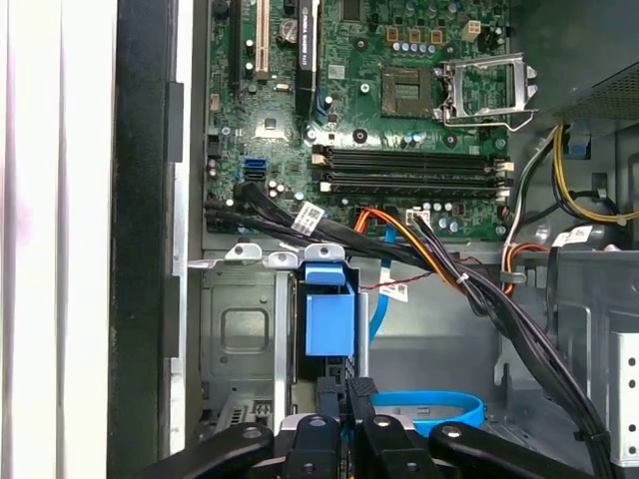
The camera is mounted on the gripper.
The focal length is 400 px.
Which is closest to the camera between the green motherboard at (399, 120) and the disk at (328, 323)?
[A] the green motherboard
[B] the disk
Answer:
B
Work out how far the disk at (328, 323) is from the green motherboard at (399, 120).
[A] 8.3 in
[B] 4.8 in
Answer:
A
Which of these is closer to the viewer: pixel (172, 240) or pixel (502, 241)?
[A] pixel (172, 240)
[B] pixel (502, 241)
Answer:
A
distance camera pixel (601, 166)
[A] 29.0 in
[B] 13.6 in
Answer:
B
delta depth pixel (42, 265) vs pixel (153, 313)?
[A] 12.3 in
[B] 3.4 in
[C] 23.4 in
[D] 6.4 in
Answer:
D
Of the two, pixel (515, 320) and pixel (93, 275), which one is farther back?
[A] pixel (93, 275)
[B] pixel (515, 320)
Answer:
A
